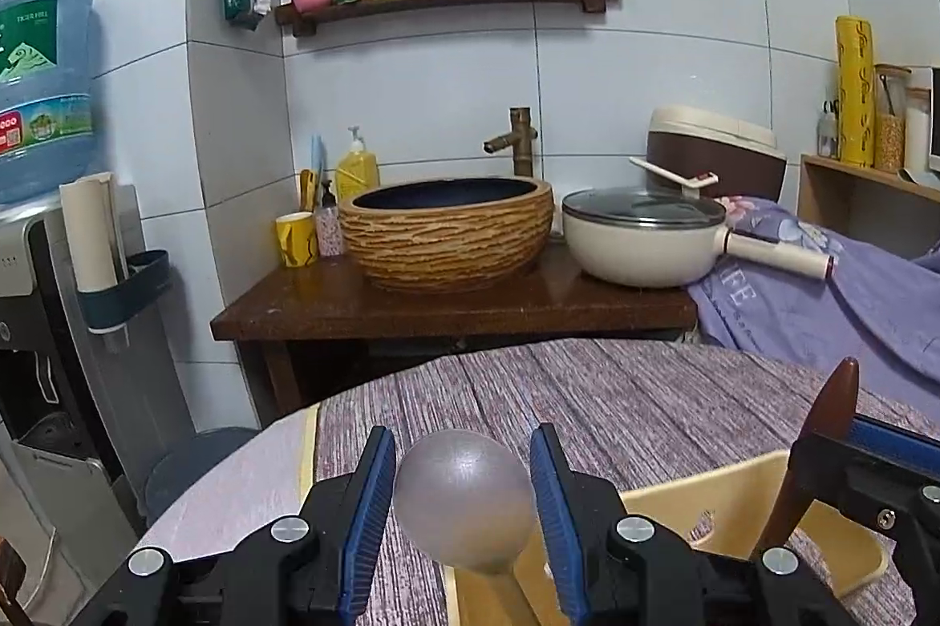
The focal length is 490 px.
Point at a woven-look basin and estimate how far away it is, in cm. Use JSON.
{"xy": [447, 229], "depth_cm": 70.4}
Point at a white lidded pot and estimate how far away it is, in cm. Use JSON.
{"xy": [643, 241], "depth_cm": 67.5}
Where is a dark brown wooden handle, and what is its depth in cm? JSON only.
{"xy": [824, 422], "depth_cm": 10.7}
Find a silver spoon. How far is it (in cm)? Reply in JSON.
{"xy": [467, 506], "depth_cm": 11.2}
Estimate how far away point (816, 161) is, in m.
0.936
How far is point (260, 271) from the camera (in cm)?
93.6
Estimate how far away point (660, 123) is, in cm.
87.1
